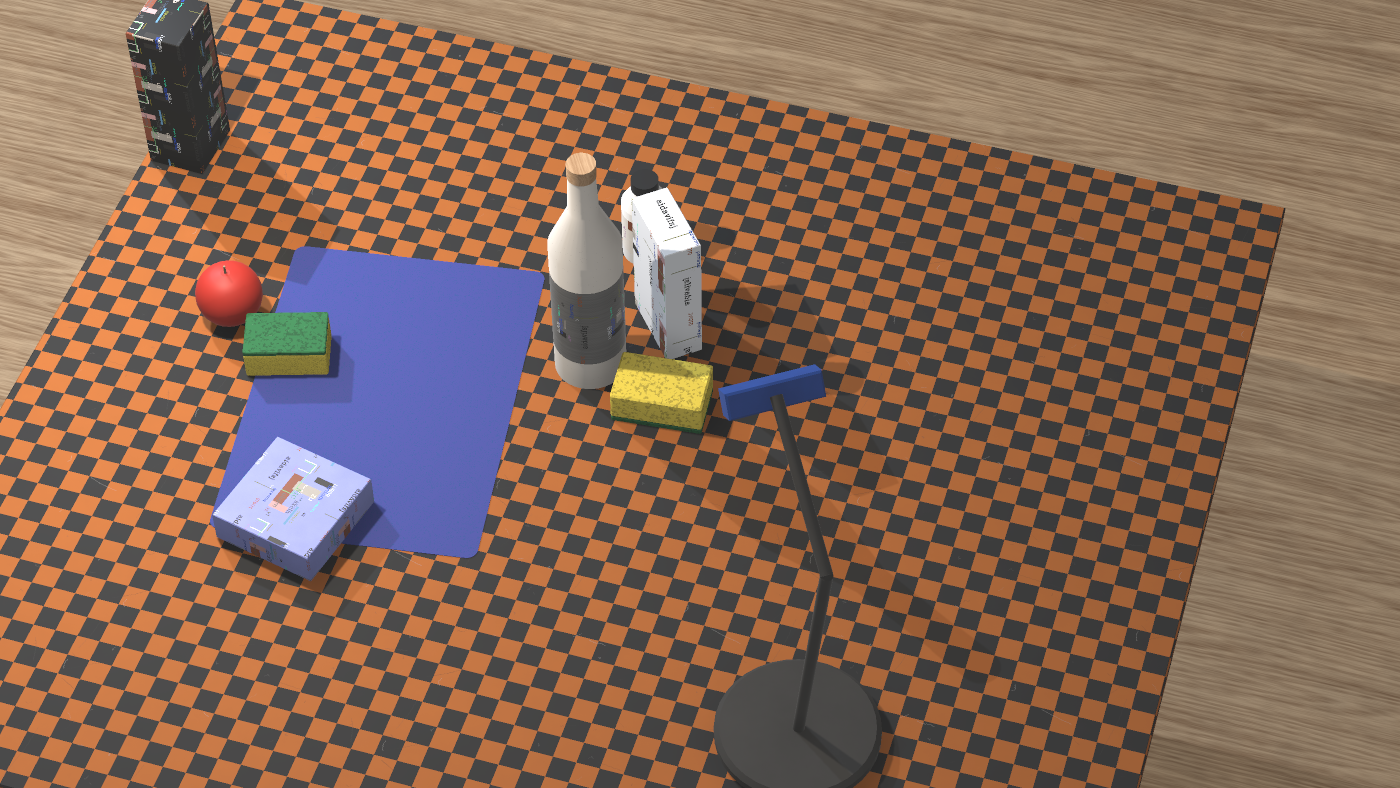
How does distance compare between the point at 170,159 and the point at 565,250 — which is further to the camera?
the point at 170,159

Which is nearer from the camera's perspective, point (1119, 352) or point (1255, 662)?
point (1119, 352)

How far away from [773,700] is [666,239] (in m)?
0.50

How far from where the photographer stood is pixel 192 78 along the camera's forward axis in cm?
344.7

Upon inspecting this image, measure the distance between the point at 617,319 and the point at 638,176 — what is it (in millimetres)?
189

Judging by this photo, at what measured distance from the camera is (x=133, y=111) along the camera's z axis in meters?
4.72

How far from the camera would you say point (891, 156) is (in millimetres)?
3554

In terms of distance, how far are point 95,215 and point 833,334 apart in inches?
62.26

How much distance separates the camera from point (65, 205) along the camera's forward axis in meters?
4.60

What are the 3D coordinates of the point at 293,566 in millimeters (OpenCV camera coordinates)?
(-406, 172, 3176)

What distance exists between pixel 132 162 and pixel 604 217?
164.4cm

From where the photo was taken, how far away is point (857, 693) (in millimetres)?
3069

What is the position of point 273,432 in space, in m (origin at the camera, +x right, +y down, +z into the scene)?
(-0.443, 0.040, 3.304)

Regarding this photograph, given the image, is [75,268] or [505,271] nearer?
[505,271]

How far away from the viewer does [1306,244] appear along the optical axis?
453.3cm

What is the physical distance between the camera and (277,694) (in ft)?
10.15

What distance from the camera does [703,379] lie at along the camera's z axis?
129.72 inches
